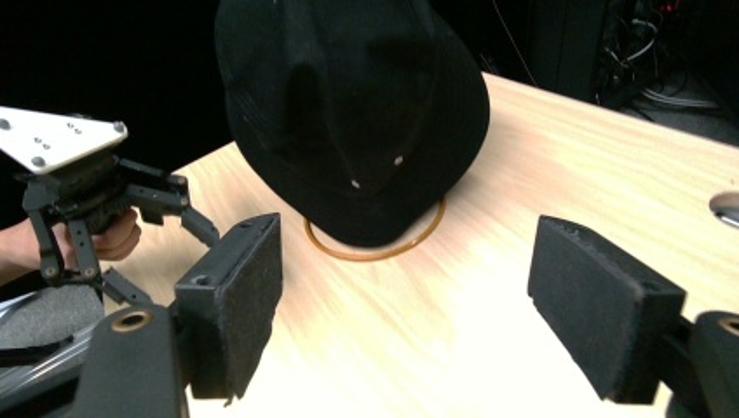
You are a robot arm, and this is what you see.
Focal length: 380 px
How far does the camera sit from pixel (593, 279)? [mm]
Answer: 75
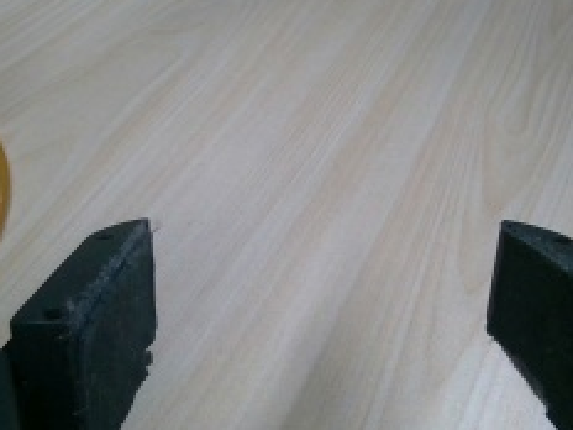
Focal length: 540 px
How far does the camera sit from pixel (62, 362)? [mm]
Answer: 68
